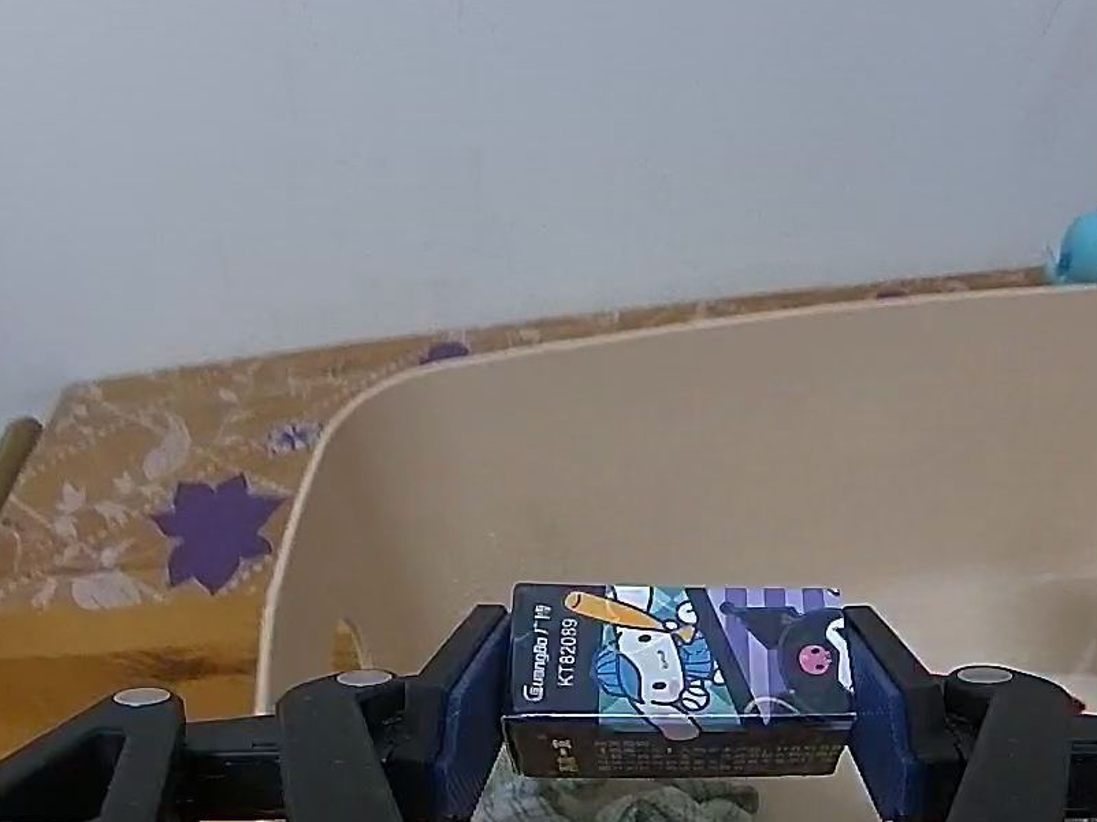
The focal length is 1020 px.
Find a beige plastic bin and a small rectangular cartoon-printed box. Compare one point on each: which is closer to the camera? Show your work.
Beige plastic bin: at (1003, 468), depth ≈ 34.0 cm
Small rectangular cartoon-printed box: at (653, 684), depth ≈ 13.2 cm
Compare the depths: 13.2 < 34.0
Closer: small rectangular cartoon-printed box
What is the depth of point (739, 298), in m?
0.584
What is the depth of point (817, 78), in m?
0.529
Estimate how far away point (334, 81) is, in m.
0.474
